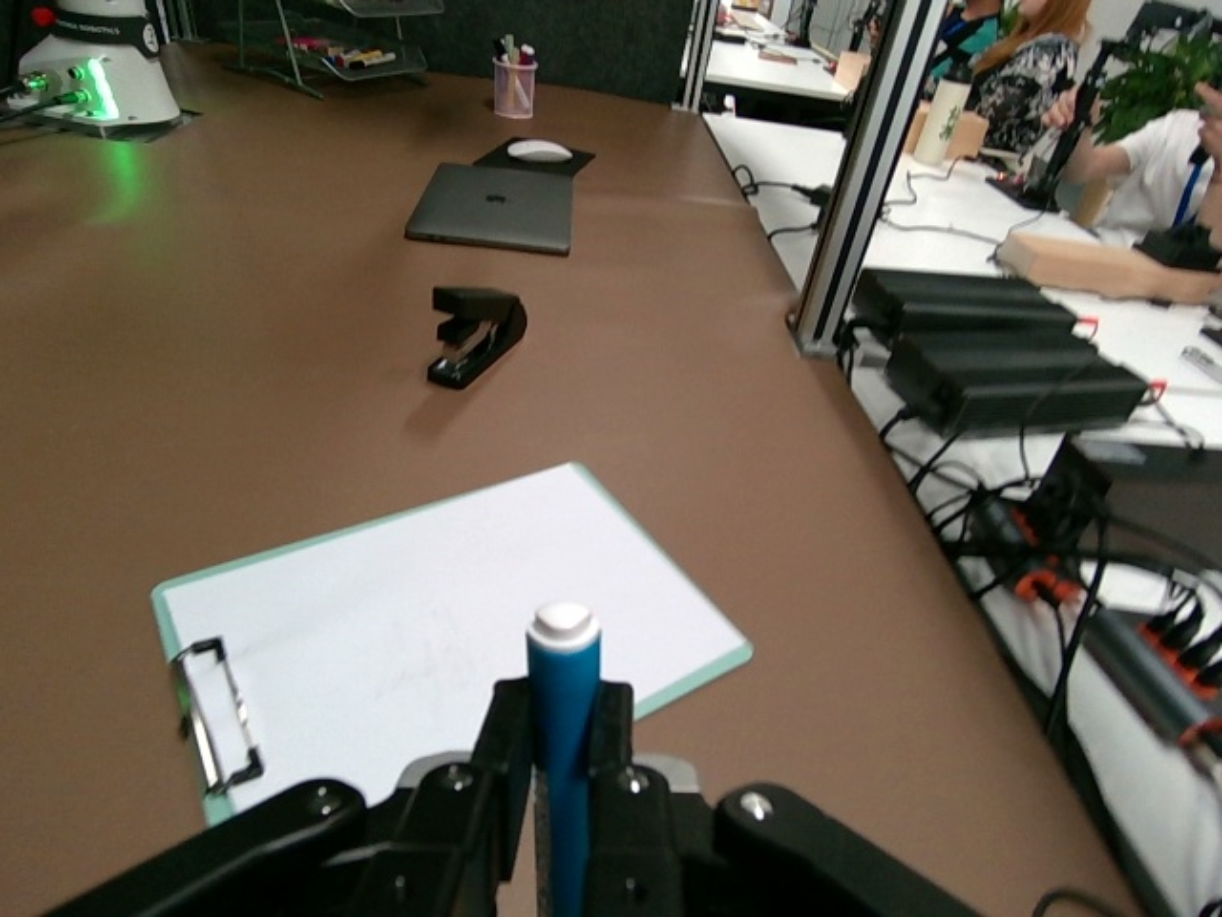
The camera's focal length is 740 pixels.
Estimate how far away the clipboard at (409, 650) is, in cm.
44.1
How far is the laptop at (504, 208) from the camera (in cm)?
101.9
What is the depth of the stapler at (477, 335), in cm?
69.0
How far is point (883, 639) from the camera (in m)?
0.498
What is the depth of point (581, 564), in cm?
51.3
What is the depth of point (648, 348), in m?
0.782
